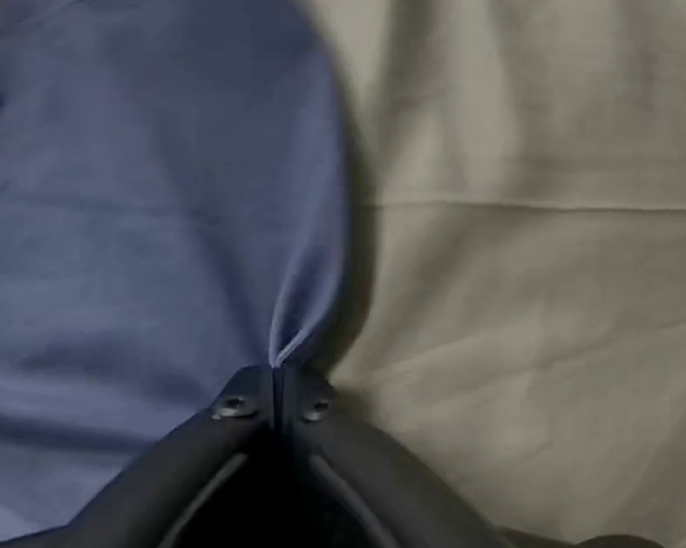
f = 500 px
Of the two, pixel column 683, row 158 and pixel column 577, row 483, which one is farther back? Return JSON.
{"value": "pixel column 683, row 158"}

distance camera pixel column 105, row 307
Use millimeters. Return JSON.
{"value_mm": 113}

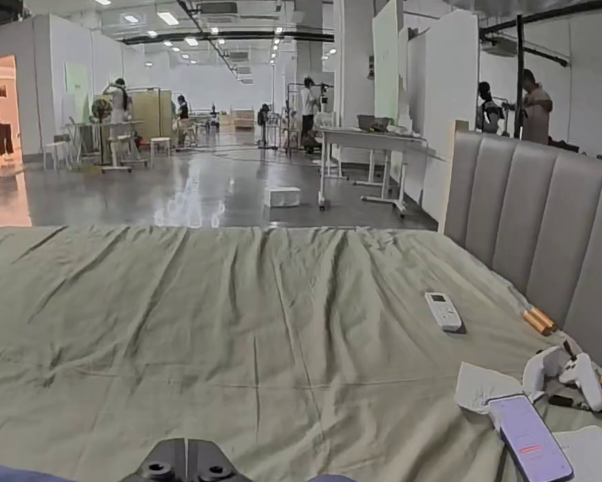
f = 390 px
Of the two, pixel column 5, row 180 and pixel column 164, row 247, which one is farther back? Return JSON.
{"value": "pixel column 5, row 180"}

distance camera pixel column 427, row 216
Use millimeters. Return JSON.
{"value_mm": 3657}

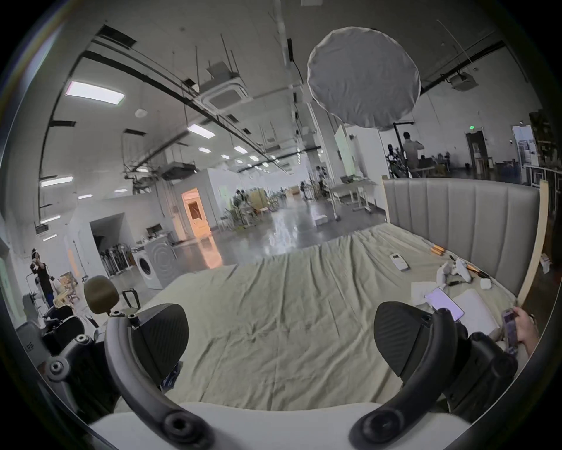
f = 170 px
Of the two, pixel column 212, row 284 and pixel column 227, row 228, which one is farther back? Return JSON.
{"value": "pixel column 227, row 228"}

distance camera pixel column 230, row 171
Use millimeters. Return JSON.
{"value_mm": 7889}

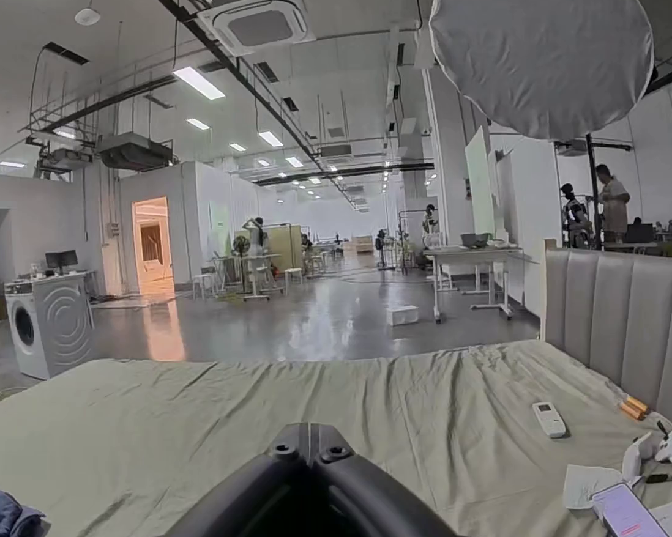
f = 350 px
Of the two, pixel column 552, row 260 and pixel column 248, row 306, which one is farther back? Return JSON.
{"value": "pixel column 248, row 306"}

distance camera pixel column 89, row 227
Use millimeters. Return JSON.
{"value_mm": 6701}

